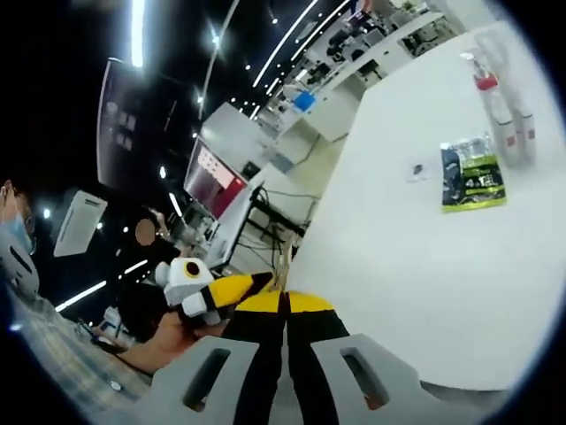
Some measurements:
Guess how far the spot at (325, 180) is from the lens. ~2.546 m
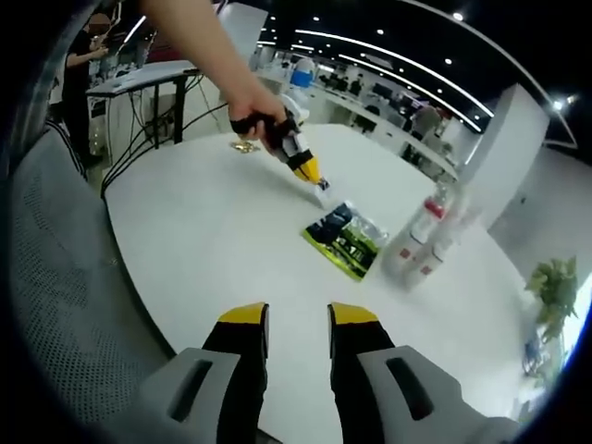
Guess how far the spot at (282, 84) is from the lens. ~2.633 m
